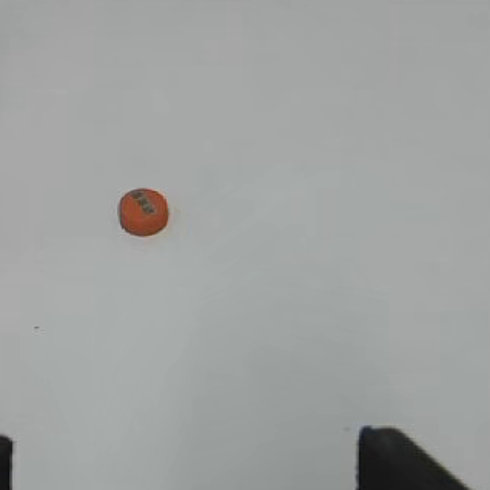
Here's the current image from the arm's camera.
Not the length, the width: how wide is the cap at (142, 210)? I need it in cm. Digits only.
3.0

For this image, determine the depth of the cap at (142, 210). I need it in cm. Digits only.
44.4

